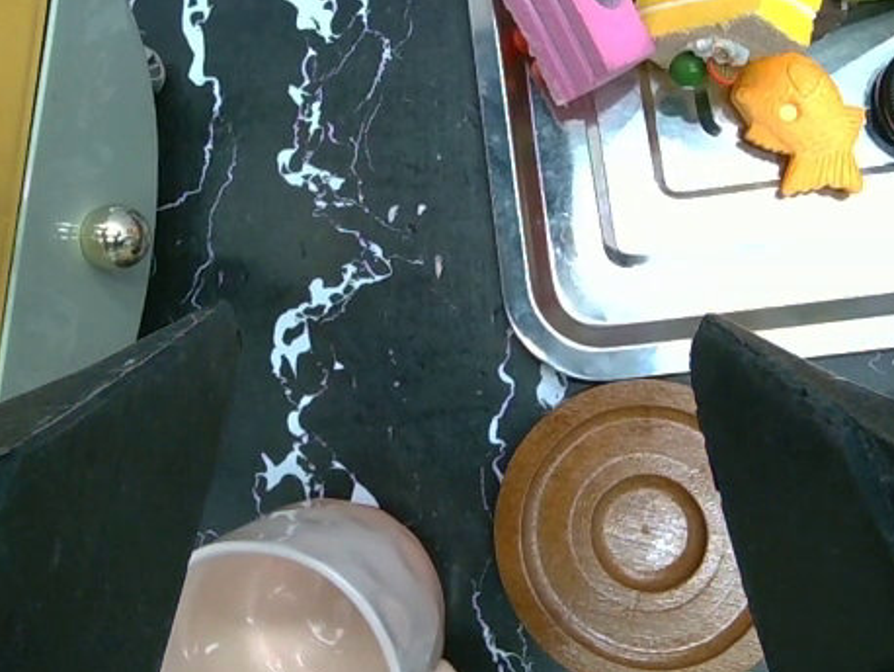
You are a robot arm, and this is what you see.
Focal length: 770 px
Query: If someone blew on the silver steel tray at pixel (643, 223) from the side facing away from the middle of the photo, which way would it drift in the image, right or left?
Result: left
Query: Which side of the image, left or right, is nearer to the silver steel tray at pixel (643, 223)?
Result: right
